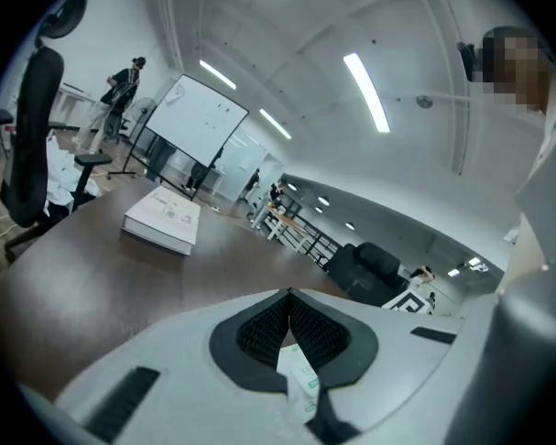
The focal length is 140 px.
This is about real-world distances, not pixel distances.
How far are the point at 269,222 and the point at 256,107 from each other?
13.557 ft

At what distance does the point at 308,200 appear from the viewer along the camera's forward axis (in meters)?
5.488

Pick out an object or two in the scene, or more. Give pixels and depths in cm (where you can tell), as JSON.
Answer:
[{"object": "pack", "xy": [299, 379]}, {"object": "box", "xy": [162, 220], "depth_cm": 28.2}]

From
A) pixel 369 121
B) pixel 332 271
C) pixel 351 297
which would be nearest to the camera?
pixel 351 297

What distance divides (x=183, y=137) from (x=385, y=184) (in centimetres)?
353.8

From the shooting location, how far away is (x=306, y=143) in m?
4.690

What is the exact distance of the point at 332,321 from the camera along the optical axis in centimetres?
6.3

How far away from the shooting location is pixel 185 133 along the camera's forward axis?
139.9cm

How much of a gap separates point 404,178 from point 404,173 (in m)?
0.110

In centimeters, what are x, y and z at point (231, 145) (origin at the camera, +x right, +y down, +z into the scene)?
(-160.1, -261.7, 422.3)

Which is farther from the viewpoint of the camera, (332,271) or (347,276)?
(332,271)

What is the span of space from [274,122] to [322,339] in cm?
450.3

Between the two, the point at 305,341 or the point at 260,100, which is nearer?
the point at 305,341

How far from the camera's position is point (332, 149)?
3.747 meters

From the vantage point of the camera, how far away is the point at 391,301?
18.2cm

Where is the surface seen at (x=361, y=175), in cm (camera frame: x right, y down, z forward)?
(193.1, -110.1, 281.3)

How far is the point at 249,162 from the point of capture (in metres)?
4.728

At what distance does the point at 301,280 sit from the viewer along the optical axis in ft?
1.927
